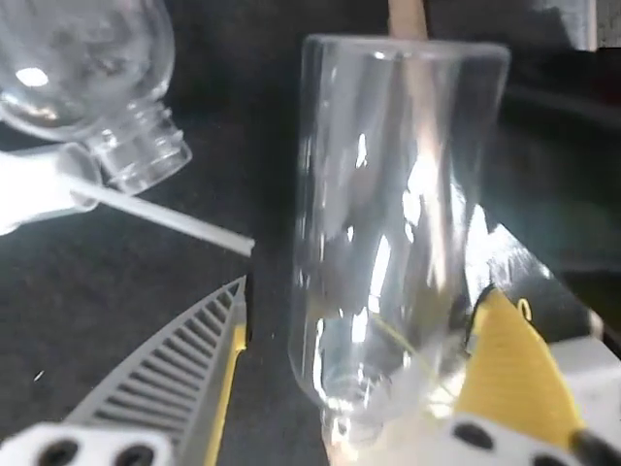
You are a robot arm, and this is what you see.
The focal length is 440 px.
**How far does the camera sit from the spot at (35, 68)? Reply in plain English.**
Looking through the camera, the spot at (35, 68) is about 3.5 inches away.

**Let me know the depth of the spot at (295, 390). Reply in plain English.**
The camera's distance to the spot at (295, 390) comes out to 6.3 inches.

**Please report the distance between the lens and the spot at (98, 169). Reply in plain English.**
Seen from the camera, the spot at (98, 169) lies at a depth of 5.0 inches.

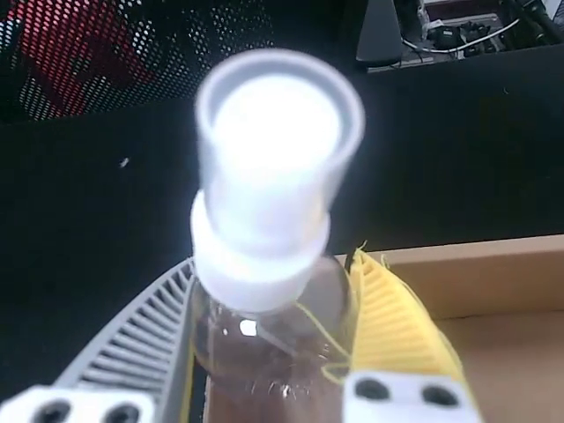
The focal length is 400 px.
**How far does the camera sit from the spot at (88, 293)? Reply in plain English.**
Looking through the camera, the spot at (88, 293) is about 8.6 inches away.

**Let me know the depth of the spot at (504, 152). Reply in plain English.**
The camera's distance to the spot at (504, 152) comes out to 9.0 inches.

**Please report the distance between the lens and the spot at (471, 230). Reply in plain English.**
Seen from the camera, the spot at (471, 230) lies at a depth of 8.0 inches.

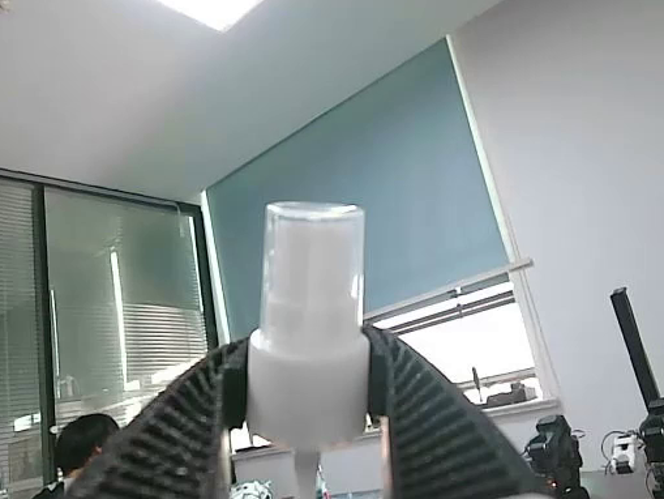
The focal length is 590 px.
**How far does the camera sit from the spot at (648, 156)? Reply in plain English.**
Looking through the camera, the spot at (648, 156) is about 74.4 inches away.

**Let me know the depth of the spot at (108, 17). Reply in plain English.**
The camera's distance to the spot at (108, 17) comes out to 83.8 inches.

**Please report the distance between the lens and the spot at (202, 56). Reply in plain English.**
Seen from the camera, the spot at (202, 56) lies at a depth of 94.5 inches.

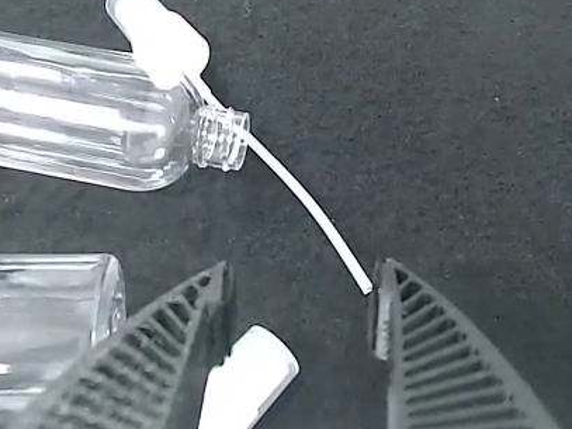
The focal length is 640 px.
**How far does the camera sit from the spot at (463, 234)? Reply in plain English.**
Looking through the camera, the spot at (463, 234) is about 7.9 inches away.

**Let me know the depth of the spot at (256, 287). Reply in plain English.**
The camera's distance to the spot at (256, 287) comes out to 7.6 inches.

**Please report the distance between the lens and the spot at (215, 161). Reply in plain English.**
Seen from the camera, the spot at (215, 161) lies at a depth of 7.8 inches.

